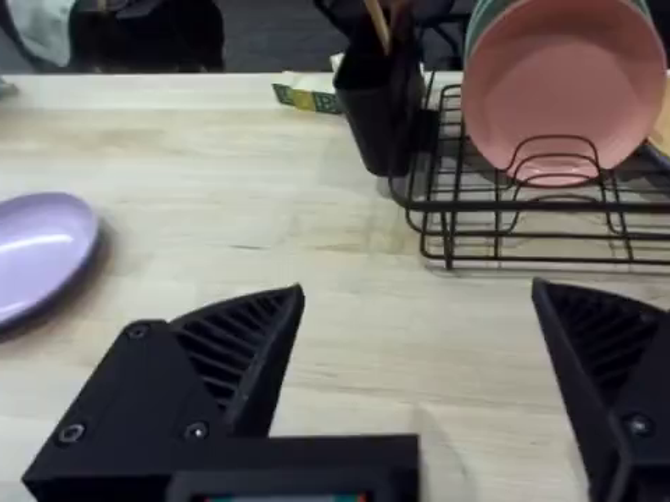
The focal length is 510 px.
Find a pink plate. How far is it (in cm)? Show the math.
Position in the image: (564, 77)
Opposite edges: (464, 93), (663, 93)
Size in the image = 663 − 464 = 199 px
True size ≈ 17.4 cm
Depth = focal length × true size / size in the image = 510 × 17.4 / 199 = 44.6 cm
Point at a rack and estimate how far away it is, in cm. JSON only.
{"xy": [455, 207], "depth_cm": 37.0}
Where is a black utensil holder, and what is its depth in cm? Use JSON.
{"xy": [387, 127], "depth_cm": 44.4}
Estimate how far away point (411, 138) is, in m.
0.50
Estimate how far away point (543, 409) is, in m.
0.36
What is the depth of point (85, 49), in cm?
138.8
